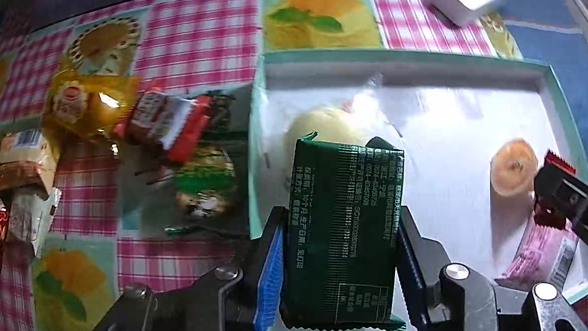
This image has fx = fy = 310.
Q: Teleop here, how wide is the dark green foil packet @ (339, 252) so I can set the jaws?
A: about 38 millimetres
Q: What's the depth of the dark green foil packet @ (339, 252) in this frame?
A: about 101 millimetres
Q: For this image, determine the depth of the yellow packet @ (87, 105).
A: about 180 millimetres
